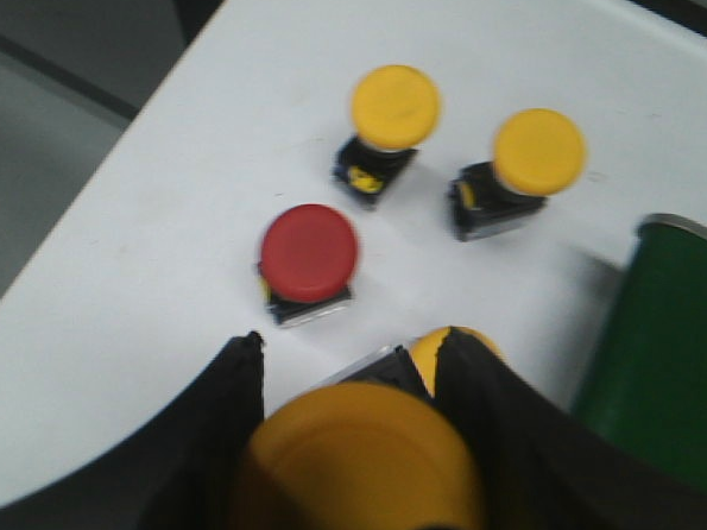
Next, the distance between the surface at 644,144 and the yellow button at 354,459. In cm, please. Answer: Close to 29.7 centimeters.
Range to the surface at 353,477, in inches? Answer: About 3.6 inches from the camera.
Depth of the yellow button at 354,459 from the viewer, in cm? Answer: 9.2 centimeters from the camera.
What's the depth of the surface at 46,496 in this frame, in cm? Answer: Roughly 6.8 centimeters.
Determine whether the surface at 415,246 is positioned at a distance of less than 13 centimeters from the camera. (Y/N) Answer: N.
